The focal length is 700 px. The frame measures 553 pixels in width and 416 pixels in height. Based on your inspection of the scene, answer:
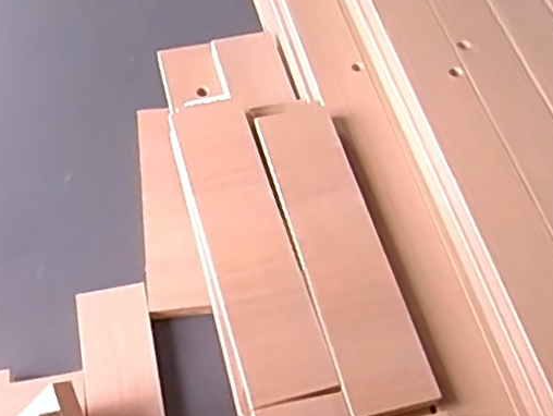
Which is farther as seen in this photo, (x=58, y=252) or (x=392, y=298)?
(x=58, y=252)

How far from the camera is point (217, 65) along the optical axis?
0.666 m

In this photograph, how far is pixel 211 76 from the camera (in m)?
0.668

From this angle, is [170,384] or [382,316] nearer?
[382,316]

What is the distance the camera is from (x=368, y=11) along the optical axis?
2.118 feet

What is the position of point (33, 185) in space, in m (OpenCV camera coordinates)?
(-0.245, -0.022, 0.700)

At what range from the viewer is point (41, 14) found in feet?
2.542

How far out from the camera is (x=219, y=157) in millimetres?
545

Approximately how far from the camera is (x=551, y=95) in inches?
24.74

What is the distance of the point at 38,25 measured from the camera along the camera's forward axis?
770 millimetres

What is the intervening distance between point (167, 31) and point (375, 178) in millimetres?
361

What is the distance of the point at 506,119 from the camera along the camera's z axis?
0.649 m

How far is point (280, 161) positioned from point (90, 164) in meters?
0.252

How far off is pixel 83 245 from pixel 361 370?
1.121 feet

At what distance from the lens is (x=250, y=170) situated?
53.4 centimetres

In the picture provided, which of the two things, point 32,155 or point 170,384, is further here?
point 32,155

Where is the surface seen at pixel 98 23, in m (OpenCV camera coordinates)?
(-0.200, -0.207, 0.785)

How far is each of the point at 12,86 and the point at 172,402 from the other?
38.7cm

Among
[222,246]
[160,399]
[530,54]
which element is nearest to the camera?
[222,246]

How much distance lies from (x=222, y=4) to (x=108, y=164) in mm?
252

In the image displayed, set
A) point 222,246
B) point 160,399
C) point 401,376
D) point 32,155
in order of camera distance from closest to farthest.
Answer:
1. point 401,376
2. point 222,246
3. point 160,399
4. point 32,155

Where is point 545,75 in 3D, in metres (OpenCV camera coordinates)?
(0.238, -0.117, 0.634)

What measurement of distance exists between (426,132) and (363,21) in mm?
121
